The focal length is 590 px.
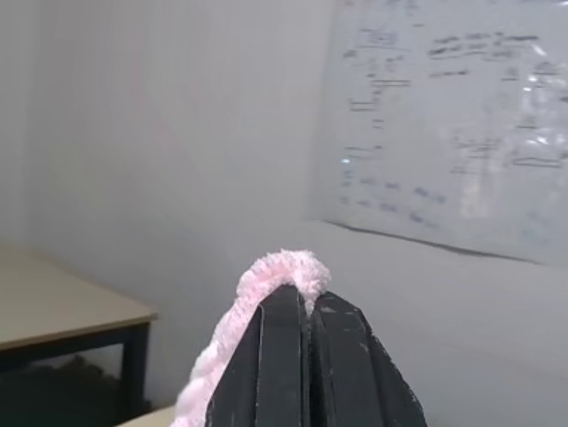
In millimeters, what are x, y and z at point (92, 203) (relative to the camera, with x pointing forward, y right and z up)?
(2019, -669, 35)

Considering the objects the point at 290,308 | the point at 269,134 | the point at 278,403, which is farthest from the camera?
the point at 269,134

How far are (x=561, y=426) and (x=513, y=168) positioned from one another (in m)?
0.52

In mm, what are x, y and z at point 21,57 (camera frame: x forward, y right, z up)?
(2231, -1013, 602)

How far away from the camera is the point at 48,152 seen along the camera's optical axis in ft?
7.09

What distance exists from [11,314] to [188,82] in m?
0.85

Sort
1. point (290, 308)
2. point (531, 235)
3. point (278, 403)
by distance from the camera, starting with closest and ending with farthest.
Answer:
1. point (278, 403)
2. point (290, 308)
3. point (531, 235)

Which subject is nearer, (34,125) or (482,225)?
(482,225)

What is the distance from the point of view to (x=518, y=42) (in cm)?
123.2

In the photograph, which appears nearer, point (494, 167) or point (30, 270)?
point (494, 167)

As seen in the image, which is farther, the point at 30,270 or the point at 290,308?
the point at 30,270

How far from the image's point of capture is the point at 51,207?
2158mm

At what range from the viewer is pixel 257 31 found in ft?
5.26

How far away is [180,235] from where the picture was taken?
1.79 meters

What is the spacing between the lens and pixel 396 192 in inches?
54.44

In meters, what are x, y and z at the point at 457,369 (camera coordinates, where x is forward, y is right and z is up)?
(1.302, 0.380, -0.346)

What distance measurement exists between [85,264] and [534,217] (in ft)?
4.90

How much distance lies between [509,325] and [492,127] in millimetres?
411

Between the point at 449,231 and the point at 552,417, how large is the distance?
42.7 centimetres

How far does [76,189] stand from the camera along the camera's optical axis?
2.07 m

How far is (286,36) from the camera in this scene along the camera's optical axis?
1.55 meters

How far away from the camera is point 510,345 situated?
1237 millimetres
